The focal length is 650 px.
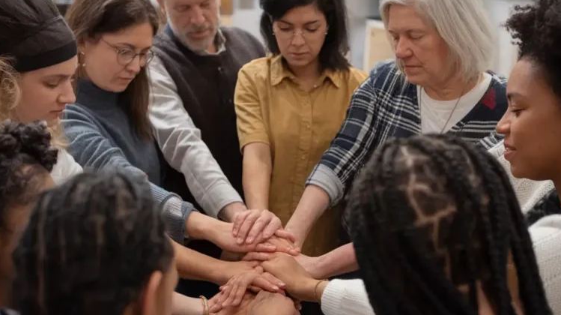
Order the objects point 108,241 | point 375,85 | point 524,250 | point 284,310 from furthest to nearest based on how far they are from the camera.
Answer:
point 375,85 > point 284,310 > point 524,250 > point 108,241

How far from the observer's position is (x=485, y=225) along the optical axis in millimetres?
879

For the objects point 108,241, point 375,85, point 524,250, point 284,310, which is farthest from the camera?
point 375,85

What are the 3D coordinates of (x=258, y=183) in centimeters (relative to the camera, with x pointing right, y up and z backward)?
(-7, -8, -194)

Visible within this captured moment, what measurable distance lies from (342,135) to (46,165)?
0.97 m

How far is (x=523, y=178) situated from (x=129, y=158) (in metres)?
1.04

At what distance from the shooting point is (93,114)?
176cm

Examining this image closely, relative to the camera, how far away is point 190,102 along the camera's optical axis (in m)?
2.01

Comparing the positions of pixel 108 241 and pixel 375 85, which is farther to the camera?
pixel 375 85

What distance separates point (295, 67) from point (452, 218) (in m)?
1.21

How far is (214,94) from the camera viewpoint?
6.83 ft

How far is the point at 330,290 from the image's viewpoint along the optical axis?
1463 millimetres

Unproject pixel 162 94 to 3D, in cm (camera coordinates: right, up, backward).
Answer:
(-36, 19, -198)

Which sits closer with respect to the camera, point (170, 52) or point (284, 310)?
point (284, 310)

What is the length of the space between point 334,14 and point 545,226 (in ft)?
3.45

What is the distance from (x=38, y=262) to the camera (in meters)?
0.81

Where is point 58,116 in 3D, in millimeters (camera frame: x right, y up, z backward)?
(-544, 100, -1589)

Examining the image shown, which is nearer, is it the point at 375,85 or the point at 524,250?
the point at 524,250

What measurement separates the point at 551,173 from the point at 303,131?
829 millimetres

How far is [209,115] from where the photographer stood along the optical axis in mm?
2064

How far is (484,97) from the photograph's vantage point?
1752mm

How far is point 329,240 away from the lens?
203 cm

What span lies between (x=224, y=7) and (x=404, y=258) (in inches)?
168
